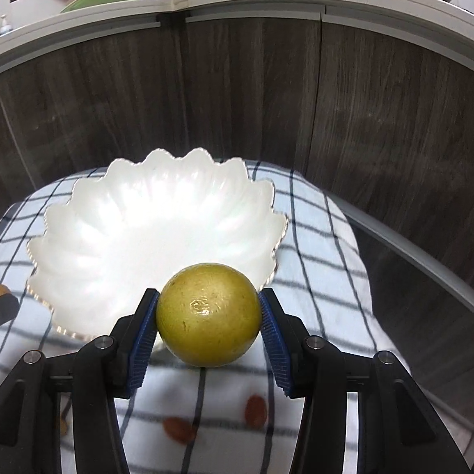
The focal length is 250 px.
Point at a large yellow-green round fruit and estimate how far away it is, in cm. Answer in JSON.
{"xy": [208, 316], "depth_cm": 8.9}
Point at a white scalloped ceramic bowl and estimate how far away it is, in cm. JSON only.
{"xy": [131, 227], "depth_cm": 33.8}
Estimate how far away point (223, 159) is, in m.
0.643
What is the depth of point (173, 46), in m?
0.522
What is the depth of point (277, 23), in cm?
32.0
